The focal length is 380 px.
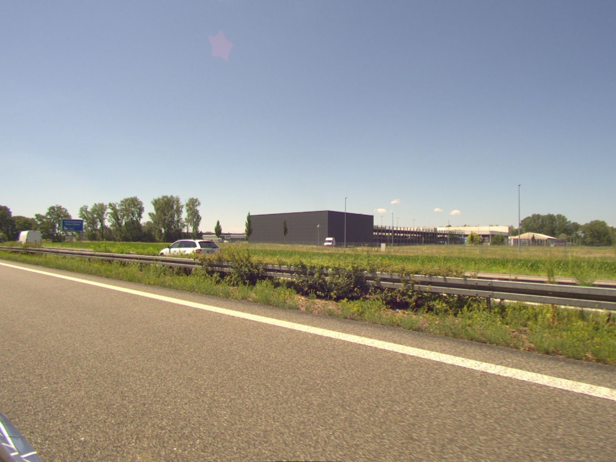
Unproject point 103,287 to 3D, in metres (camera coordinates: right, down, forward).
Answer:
(-6.10, 1.64, 11.35)

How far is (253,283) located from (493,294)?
21.0ft

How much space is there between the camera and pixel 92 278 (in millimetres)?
13529

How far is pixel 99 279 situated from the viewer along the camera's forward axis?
44.2ft

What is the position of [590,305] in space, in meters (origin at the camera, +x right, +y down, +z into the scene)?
(4.18, 1.08, 5.75)

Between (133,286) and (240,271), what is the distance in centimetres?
347

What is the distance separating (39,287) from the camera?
37.1 ft

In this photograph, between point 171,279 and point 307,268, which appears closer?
point 307,268

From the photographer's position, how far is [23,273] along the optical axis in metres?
16.3

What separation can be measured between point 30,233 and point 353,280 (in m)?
63.2

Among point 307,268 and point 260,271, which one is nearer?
point 307,268

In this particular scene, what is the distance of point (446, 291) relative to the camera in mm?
7149

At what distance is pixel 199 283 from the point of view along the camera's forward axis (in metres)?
10.8

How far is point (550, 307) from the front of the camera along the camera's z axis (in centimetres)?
720

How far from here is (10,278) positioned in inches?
556

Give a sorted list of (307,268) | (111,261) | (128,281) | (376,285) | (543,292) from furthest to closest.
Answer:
(111,261) > (128,281) > (307,268) > (376,285) > (543,292)

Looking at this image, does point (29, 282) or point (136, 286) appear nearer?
point (136, 286)

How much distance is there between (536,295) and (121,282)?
12110 millimetres

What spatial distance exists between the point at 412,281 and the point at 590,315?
2881 mm

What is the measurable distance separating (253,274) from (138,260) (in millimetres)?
7353

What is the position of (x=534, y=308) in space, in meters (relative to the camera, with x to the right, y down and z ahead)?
(4.11, 1.38, 7.03)

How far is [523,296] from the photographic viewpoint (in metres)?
6.32

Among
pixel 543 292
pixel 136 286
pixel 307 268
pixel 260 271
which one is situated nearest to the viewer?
pixel 543 292
